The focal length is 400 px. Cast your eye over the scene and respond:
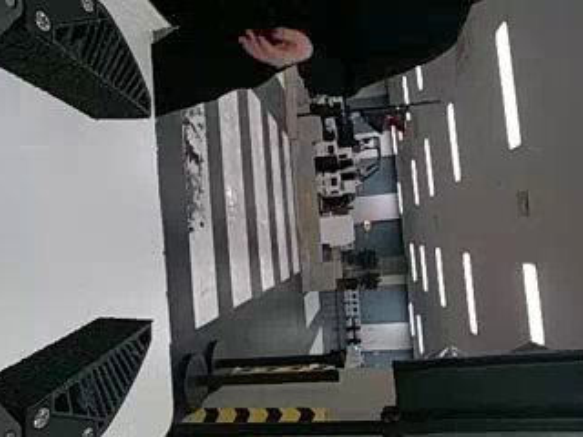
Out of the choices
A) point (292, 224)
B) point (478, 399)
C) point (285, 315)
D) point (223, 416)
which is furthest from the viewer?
point (292, 224)

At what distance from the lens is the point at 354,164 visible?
33.655ft

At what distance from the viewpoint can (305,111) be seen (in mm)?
7096

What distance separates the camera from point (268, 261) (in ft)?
14.902

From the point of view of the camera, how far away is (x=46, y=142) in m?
0.459

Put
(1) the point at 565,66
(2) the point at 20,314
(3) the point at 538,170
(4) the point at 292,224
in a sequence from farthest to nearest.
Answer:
(4) the point at 292,224, (3) the point at 538,170, (1) the point at 565,66, (2) the point at 20,314

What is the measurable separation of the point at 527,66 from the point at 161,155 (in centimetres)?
333.2

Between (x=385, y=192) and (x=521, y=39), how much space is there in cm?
748.1

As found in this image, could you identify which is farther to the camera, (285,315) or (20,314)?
(285,315)

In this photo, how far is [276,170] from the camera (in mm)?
5389

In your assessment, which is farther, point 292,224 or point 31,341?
point 292,224

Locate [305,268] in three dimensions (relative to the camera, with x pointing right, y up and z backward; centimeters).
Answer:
(23.9, -86.0, -680.9)

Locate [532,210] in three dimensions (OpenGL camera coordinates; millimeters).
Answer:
(2281, 78, -3688)

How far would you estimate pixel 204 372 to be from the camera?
2.503 metres

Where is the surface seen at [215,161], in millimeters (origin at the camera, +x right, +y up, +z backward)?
(-604, 462, -3185)

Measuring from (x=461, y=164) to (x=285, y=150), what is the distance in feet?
8.999

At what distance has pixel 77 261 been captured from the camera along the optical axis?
1.603 ft

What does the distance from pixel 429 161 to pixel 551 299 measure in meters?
5.370

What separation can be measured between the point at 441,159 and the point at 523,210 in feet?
12.286

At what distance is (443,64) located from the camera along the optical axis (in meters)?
6.493

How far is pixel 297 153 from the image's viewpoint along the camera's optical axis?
23.894 feet

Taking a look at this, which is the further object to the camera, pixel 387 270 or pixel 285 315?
pixel 387 270

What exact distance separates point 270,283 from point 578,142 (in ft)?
10.452
